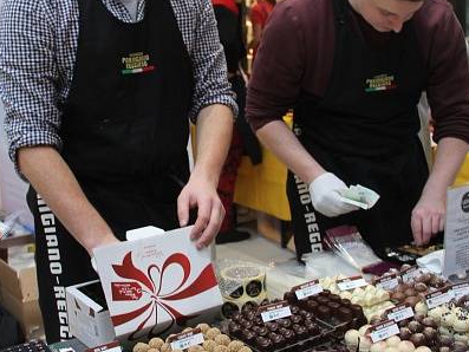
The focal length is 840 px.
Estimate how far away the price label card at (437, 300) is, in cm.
197.8
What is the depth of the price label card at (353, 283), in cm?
208.6
